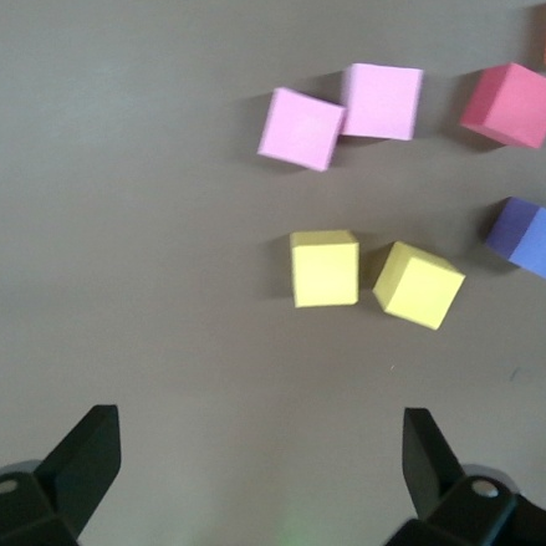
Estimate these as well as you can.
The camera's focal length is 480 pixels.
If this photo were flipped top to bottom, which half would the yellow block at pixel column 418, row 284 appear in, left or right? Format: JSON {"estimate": "right"}
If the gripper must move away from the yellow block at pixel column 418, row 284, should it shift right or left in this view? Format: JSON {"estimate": "left"}
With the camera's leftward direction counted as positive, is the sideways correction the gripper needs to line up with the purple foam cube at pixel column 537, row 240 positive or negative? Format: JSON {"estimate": "negative"}
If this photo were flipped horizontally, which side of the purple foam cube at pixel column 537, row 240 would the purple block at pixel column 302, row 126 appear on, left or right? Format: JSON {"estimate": "right"}
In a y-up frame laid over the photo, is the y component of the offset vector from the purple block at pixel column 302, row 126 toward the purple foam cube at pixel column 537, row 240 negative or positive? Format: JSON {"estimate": "negative"}
